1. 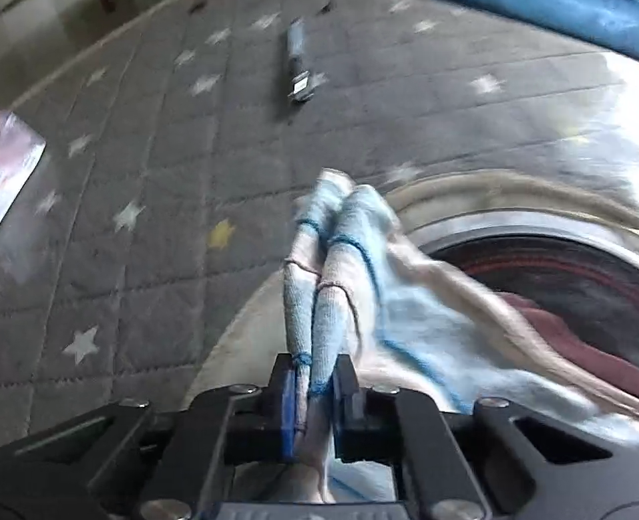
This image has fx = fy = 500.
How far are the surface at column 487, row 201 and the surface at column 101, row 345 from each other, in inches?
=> 9.6 inches.
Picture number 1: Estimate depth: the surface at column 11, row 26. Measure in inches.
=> 111.5 inches.
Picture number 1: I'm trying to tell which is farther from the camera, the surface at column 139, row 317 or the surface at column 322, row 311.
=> The surface at column 139, row 317.
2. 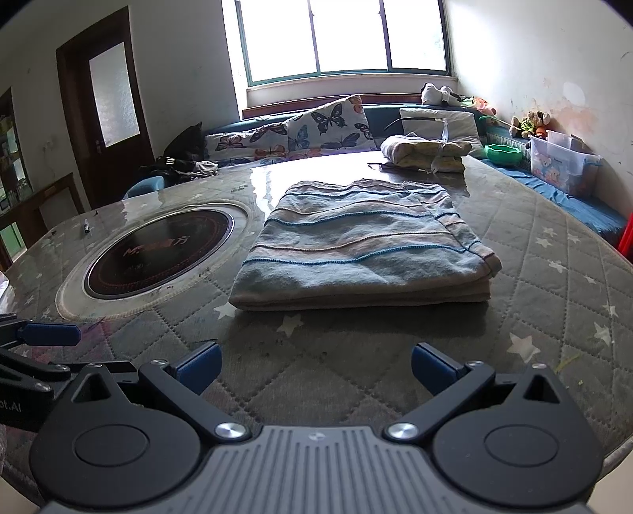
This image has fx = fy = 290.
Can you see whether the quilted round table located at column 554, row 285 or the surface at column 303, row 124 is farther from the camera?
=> The surface at column 303, row 124.
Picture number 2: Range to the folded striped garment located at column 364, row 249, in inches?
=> 9.3 inches.
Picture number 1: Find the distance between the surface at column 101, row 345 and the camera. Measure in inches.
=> 10.4 inches.
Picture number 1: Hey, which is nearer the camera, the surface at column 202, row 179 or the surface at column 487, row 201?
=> The surface at column 487, row 201.
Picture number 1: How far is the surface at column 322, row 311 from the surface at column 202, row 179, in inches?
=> 8.5 inches.
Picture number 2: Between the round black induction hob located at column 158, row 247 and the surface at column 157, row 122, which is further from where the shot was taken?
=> The surface at column 157, row 122.
